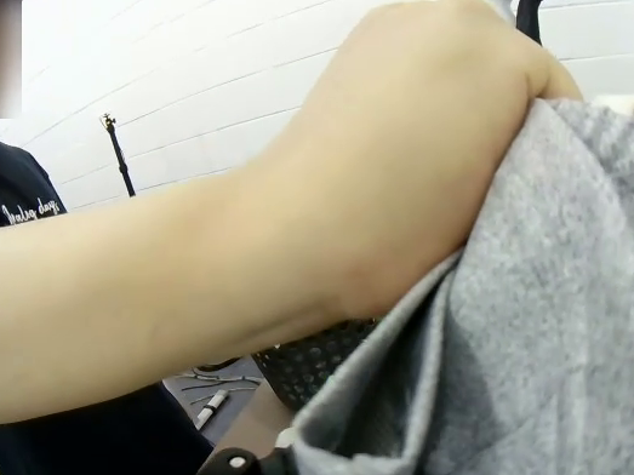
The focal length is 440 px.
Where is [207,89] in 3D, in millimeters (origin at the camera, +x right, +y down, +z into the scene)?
(-506, -684, 1903)

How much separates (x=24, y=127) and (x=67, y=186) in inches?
22.63

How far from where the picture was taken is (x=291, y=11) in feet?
5.372

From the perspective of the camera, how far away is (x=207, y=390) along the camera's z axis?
2.077m

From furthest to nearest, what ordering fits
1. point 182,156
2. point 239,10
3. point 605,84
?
point 182,156 > point 239,10 > point 605,84

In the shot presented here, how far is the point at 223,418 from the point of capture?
1.879 meters

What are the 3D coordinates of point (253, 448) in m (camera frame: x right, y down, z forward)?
(-0.089, 0.287, 0.547)

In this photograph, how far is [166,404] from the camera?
593 mm

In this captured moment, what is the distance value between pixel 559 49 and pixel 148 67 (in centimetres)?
184.5

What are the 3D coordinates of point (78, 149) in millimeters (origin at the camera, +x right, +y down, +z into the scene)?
(-1466, -547, 2384)

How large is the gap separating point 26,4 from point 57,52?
1.714 feet

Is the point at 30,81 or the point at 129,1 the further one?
the point at 30,81

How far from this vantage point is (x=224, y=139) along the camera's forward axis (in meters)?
1.976

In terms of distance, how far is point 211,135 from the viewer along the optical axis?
6.540 ft

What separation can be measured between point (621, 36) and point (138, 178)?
7.842 feet

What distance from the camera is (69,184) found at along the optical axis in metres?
2.530

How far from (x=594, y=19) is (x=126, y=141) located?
89.96 inches

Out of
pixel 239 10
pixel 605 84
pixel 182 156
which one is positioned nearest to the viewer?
pixel 605 84

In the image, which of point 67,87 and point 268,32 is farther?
point 67,87

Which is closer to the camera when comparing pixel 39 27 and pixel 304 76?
pixel 304 76

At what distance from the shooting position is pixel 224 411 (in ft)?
6.287

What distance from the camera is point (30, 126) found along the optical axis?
246.9 centimetres

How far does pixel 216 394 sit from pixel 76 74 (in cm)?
193.5
